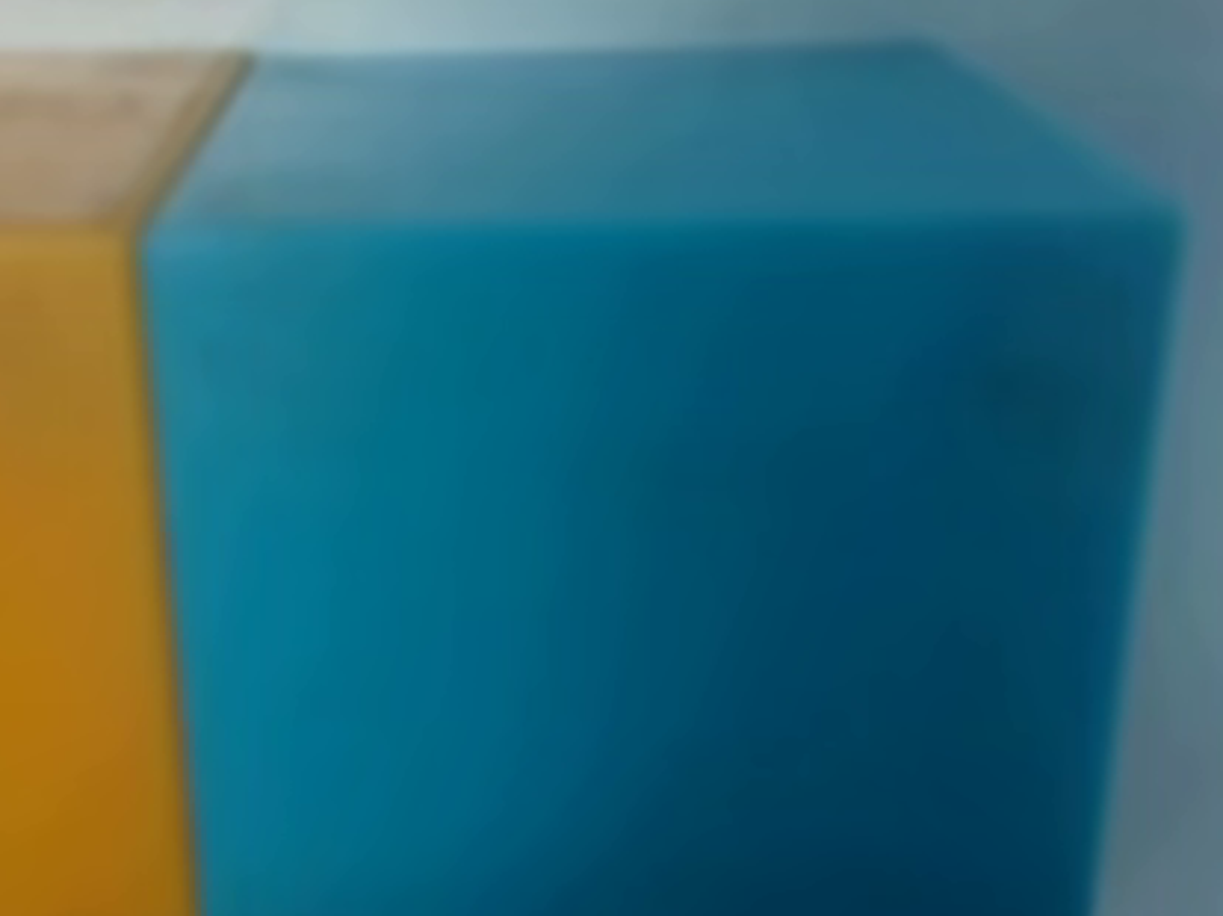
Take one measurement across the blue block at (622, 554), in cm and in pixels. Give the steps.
True size ~ 4.1 cm
Edge pixels: (173, 561), (1136, 547)
Size in the image = sqrt((1136 - 173)**2 + (561 - 547)**2) = 963 px
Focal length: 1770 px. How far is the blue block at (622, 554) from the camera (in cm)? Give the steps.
Distance from the camera = focal length * true size / size in the image = 1770 * 4.1 / 963 = 7.5 cm
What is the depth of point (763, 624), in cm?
7.8
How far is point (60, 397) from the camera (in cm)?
7.3
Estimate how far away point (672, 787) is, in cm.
8.0
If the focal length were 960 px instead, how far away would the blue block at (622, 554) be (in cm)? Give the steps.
Distance from the camera = focal length * true size / size in the image = 960 * 4.1 / 963 = 4.1 cm
